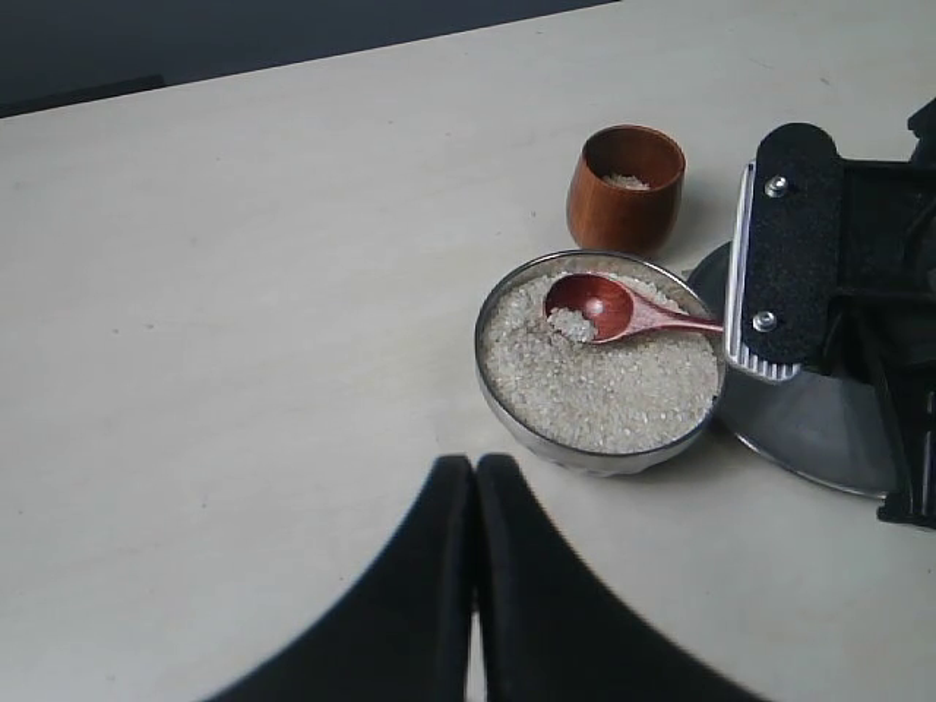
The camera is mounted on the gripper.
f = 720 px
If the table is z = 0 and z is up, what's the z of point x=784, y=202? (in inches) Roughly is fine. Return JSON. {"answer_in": 8}
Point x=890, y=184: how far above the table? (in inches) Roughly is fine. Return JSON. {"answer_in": 8}
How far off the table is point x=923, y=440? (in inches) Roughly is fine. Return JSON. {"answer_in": 6}
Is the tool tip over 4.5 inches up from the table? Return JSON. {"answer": true}
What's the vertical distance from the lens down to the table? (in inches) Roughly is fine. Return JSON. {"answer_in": 15}
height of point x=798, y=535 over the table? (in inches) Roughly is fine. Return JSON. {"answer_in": 0}
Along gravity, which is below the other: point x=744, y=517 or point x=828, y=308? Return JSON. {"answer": "point x=744, y=517"}
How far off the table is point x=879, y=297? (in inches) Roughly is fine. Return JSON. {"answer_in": 8}
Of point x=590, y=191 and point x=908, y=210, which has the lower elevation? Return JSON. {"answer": "point x=590, y=191"}
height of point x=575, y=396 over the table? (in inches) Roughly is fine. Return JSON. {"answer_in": 2}
